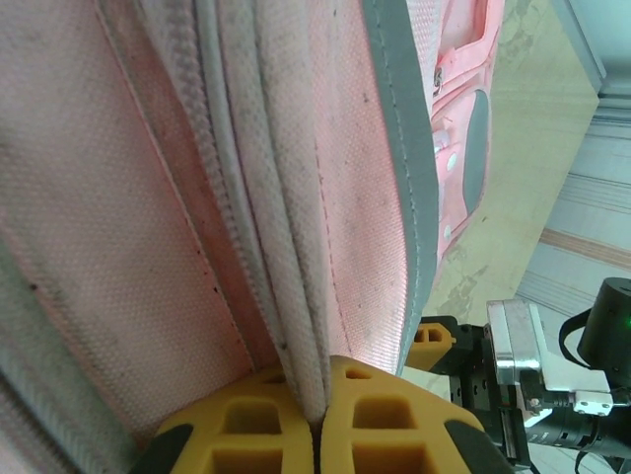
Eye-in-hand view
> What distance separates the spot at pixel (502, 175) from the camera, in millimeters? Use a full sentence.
Seen from the camera, the spot at pixel (502, 175) lies at a depth of 503 mm.
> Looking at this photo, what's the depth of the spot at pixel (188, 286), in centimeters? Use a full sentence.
Seen from the camera, the spot at pixel (188, 286) lies at a depth of 7 cm.
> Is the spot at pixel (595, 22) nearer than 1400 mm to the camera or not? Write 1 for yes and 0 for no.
1
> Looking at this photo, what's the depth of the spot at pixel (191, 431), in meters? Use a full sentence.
The spot at pixel (191, 431) is at a depth of 0.06 m.
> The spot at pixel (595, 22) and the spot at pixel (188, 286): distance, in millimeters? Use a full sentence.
The real-world distance between the spot at pixel (595, 22) and the spot at pixel (188, 286) is approximately 737 mm.
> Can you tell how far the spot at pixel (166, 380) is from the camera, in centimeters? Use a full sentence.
The spot at pixel (166, 380) sits 7 cm from the camera.
